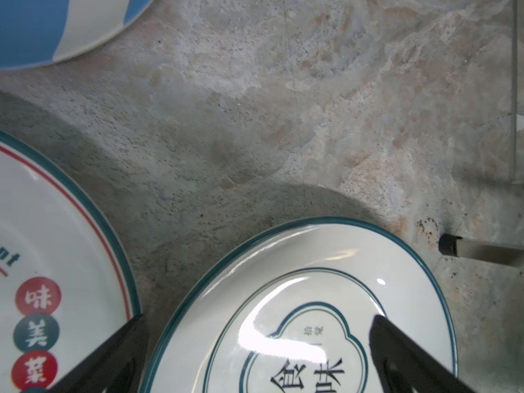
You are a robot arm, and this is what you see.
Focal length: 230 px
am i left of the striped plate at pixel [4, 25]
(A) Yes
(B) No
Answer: (B)
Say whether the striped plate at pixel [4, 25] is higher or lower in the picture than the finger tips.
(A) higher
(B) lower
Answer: (A)
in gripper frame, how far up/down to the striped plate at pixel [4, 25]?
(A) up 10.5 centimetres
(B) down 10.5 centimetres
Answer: (A)
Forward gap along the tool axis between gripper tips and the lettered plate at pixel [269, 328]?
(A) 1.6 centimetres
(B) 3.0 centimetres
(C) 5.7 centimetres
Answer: (B)
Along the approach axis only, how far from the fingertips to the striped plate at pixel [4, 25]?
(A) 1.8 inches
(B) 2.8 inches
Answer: (B)
